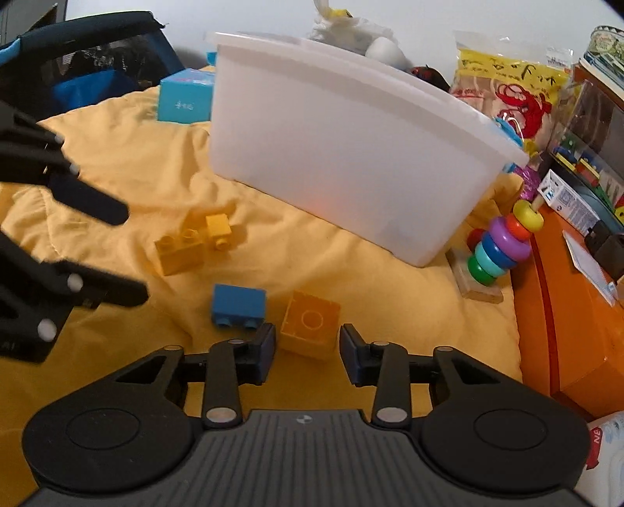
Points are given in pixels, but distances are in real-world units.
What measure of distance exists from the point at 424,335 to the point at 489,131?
0.142 meters

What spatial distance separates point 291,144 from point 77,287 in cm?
17.7

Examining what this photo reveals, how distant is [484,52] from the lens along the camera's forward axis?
39.6 cm

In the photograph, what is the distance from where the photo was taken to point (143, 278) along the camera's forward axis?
0.161m

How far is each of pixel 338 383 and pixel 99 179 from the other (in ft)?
0.815

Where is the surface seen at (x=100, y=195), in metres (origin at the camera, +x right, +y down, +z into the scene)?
(-0.109, -0.035, 0.120)

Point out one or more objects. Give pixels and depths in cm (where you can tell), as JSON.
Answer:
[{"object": "yellow bricks", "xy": [193, 244], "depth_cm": 17.3}, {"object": "orange brick", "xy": [310, 324], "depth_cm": 15.5}, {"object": "dark bag", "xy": [90, 55]}, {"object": "blue brick", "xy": [239, 305], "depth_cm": 15.6}]

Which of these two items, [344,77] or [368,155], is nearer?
[344,77]

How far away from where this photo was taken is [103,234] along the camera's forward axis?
0.172 metres

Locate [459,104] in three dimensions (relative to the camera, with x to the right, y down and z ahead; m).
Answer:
(0.166, -0.175, 0.257)

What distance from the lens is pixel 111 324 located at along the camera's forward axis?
134 millimetres

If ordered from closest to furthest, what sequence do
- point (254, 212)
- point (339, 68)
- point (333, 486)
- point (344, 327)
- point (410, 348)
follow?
1. point (333, 486)
2. point (344, 327)
3. point (339, 68)
4. point (410, 348)
5. point (254, 212)

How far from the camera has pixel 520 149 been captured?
14.3cm

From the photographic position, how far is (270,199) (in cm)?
24.6

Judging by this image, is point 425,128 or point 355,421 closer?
point 355,421

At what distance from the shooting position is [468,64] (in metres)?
0.409

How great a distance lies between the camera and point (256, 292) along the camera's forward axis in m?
0.165

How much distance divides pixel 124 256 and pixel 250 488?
17.9 cm
